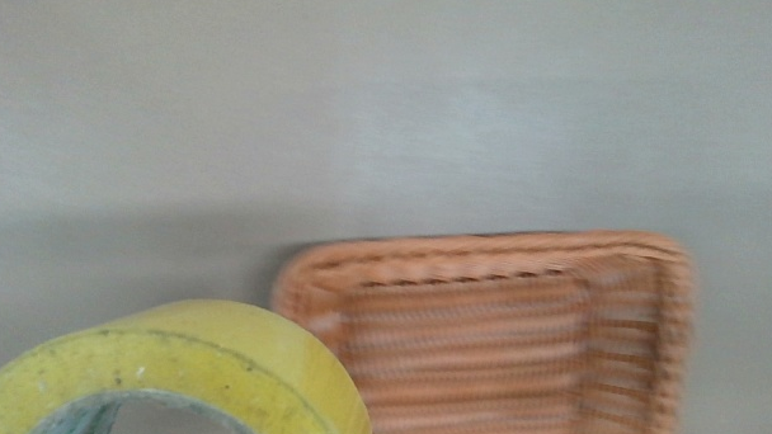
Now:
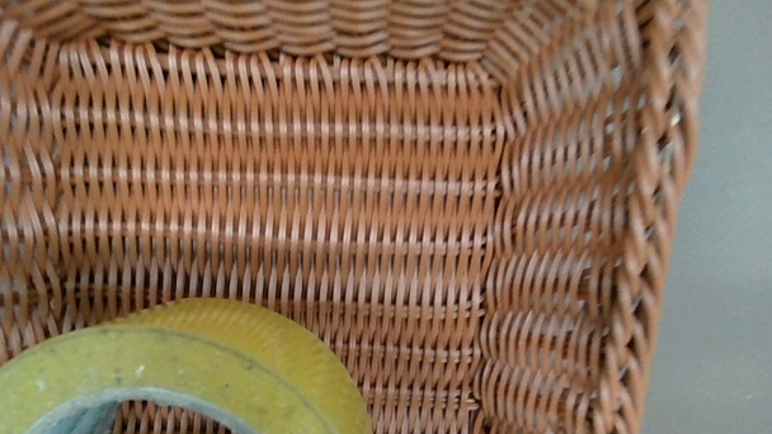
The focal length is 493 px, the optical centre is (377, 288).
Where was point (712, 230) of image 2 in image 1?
[710, 336]
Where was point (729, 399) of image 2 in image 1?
[725, 427]
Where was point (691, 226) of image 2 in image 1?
[698, 335]
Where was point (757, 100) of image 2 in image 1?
[732, 262]
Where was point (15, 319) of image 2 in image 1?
out of view
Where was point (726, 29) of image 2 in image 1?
[712, 227]
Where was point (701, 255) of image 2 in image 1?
[705, 350]
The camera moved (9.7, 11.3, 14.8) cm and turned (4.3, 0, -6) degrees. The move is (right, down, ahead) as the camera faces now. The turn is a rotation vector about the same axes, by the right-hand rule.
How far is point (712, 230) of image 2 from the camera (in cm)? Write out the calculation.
Match in image 1: (710, 336)
Lens distortion: small
With the camera's turn undone = (710, 336) rotated by (-4.3, 0, 6) degrees = (705, 409)
Disparity in y = 409 - 230 = 179 px
Pixels from centre = 409 - 288 = 121 px
Depth = (focal length * move down - pixels from centre * move ahead) / disparity = (493 * 11.3 - 121 * 14.8) / 179 = (5570.9 - 1790.8) / 179 = 3780.1 / 179 = 21.1 cm
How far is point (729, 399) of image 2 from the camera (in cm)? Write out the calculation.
Match in image 1: (725, 427)
Lens distortion: small
With the camera's turn undone = (725, 427) rotated by (-4.3, 0, 6) degrees = (716, 505)
Disparity in y = 505 - 399 = 106 px
Pixels from centre = 505 - 288 = 217 px
Depth = (focal length * move down - pixels from centre * move ahead) / disparity = (493 * 11.3 - 217 * 14.8) / 106 = (5570.9 - 3211.6) / 106 = 2359.3 / 106 = 22.3 cm
